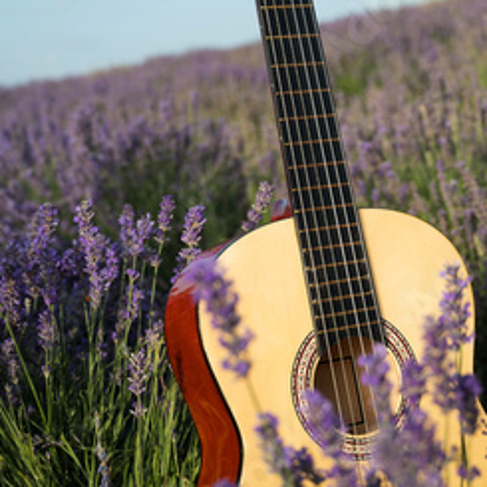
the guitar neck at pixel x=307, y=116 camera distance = 99cm.
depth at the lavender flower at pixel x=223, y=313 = 73cm.
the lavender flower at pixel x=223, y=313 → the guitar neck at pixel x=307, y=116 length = 29cm.
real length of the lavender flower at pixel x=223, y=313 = 8cm.
